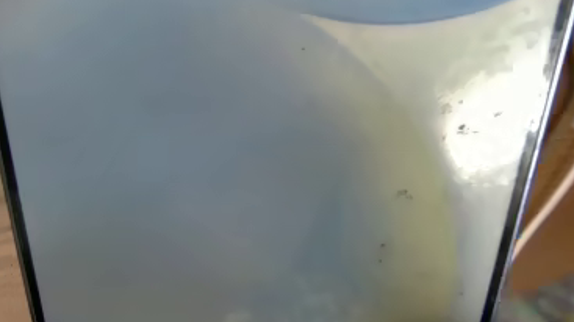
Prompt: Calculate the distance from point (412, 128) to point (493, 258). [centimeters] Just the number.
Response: 2.5

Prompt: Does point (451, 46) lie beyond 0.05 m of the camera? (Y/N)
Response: Y

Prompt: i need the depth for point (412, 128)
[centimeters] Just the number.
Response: 7.2

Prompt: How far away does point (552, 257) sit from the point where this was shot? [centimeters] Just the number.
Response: 72.4

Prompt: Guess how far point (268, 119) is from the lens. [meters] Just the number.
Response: 0.070

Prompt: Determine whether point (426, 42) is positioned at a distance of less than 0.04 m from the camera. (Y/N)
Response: N

